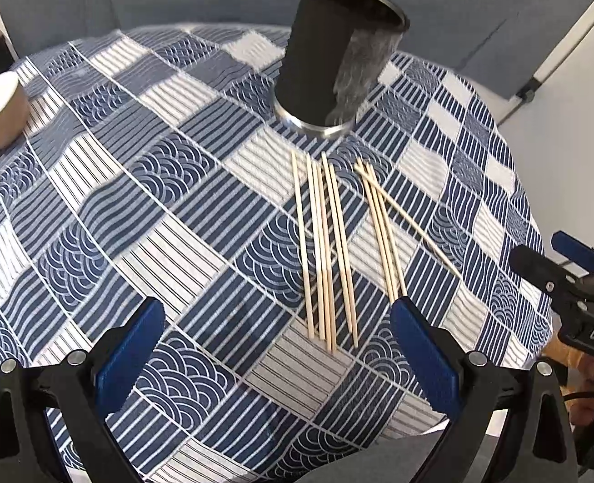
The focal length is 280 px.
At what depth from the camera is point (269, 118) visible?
1.008 feet

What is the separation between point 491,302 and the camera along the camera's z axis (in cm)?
31.7

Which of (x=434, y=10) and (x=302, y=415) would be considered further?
(x=434, y=10)

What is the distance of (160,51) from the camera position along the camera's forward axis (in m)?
0.301

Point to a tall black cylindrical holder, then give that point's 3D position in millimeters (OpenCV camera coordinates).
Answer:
[321, 61], at (26, -164, 218)

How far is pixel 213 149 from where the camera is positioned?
0.276 meters

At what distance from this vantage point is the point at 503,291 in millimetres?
330

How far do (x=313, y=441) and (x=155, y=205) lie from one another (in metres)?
0.272

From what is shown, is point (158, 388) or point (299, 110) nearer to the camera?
point (158, 388)

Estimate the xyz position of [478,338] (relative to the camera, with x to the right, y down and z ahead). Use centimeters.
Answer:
(23.9, 13.0, 29.5)

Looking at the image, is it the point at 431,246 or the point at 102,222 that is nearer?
the point at 102,222

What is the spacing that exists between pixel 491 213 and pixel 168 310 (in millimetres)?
458

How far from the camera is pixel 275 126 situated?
0.306 m

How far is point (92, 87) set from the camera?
10.10 inches

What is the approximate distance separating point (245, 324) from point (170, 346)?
0.069 m

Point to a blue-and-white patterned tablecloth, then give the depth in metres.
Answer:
[167,215], 0.243 metres

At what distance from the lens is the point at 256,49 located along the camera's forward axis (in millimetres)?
343

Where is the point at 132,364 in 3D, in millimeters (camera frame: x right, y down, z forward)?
(-54, 43, 76)

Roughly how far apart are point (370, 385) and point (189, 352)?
173 millimetres
